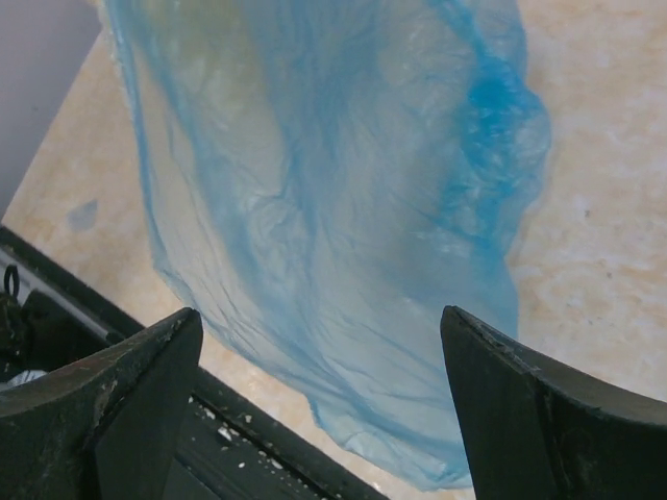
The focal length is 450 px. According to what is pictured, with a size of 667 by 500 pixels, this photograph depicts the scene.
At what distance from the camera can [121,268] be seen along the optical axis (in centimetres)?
57.0

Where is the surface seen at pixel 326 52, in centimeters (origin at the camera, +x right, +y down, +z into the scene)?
(-0.7, -21.2, 48.3)

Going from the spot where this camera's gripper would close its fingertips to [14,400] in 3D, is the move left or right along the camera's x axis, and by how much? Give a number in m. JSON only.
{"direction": "left", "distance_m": 0.049}

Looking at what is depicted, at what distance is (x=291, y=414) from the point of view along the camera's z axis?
447 millimetres

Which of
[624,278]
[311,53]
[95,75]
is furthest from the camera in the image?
[95,75]

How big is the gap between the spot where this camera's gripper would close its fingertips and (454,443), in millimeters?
294

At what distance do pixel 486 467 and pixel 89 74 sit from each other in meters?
0.771

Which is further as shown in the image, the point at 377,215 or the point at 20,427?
the point at 377,215

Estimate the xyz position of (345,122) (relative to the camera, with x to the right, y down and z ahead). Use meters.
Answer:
(0.012, -0.134, 0.475)

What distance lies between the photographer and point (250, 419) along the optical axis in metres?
0.463

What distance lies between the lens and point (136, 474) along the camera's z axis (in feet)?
0.321

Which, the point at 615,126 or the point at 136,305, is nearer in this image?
the point at 615,126

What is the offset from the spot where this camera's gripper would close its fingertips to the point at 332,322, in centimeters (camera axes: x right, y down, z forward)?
(0.4, 5.0, 29.6)

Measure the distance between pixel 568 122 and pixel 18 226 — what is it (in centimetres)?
73.5

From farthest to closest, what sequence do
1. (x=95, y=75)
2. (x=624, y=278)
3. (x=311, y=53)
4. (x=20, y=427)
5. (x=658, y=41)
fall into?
(x=95, y=75) → (x=311, y=53) → (x=658, y=41) → (x=624, y=278) → (x=20, y=427)

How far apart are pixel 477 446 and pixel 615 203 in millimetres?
350

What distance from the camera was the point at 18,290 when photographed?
2.039 feet

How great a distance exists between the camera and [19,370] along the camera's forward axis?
1.594ft

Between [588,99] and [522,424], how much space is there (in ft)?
1.359

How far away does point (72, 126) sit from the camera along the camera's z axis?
0.666 meters

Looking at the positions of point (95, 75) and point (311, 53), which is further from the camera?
point (95, 75)

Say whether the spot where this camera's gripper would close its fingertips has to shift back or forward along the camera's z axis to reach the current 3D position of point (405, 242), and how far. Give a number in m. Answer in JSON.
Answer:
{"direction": "forward", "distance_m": 0.287}

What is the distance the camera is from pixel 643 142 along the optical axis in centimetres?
38.7

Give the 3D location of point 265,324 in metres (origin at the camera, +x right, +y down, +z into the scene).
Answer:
(-0.071, 0.078, 0.469)

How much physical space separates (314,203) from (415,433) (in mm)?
244

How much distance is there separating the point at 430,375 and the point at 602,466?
35.6 cm

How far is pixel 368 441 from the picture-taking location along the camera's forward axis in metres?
0.410
